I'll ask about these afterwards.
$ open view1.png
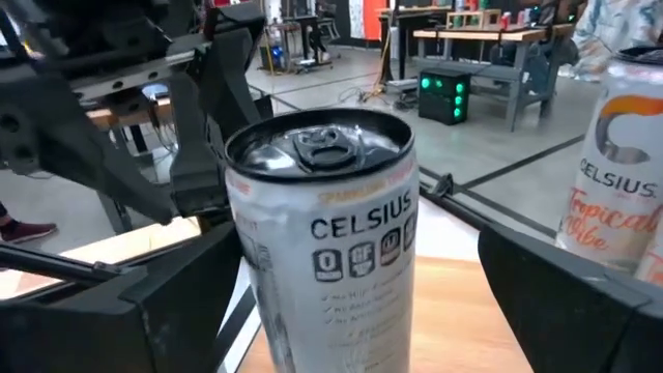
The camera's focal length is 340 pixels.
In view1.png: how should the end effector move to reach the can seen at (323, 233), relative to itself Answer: The arm brings its fingertips to the can seen at (323, 233) by translating the gripper 0.012 m to the left, 0.018 m up and 0.026 m back.
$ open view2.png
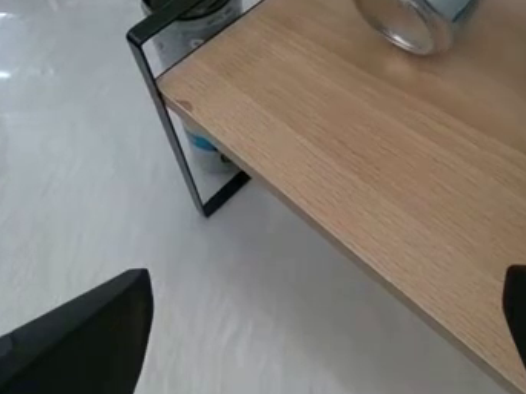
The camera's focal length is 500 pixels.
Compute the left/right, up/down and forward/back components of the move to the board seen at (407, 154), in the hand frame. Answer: The three-part move needed to put the fingertips on the board seen at (407, 154) is 0.049 m to the right, 0.001 m up and 0.131 m forward.
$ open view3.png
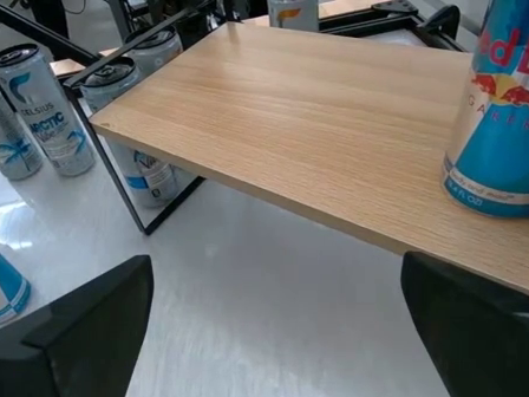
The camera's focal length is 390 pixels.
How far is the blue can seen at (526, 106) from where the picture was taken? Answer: Looking through the camera, the blue can seen at (526, 106) is about 0.149 m away.
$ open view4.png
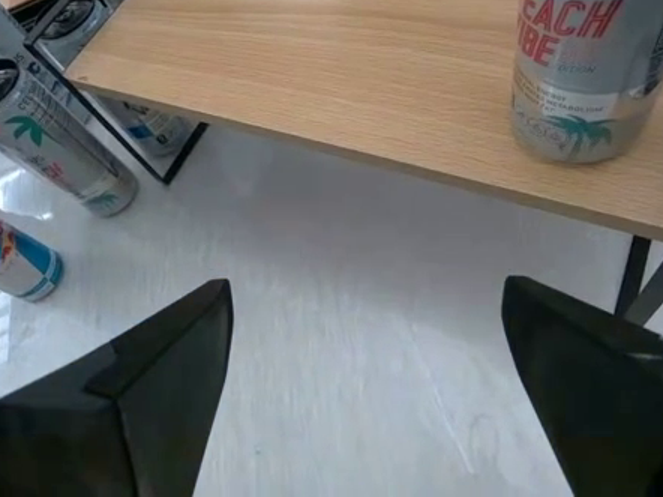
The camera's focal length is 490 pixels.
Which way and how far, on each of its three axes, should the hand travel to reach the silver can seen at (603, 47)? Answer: In gripper coordinates, the offset from the fingertips to the silver can seen at (603, 47) is 0.084 m to the right, 0.055 m up and 0.077 m forward.
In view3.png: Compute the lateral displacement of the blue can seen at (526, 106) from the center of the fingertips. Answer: Taken left-right from the claw, the blue can seen at (526, 106) is located 0.100 m to the right.
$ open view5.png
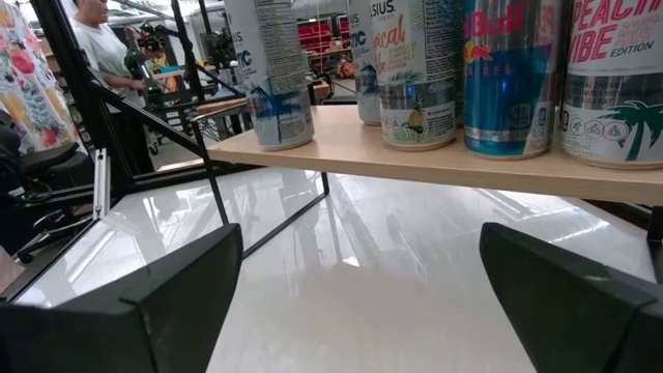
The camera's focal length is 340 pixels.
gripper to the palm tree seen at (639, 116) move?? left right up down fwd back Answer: The TCP reaches the palm tree seen at (639, 116) after a tool-frame translation of 0.142 m to the right, 0.031 m up and 0.069 m forward.
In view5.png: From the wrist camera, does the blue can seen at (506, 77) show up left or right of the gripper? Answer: Relative to the gripper, the blue can seen at (506, 77) is on the right.
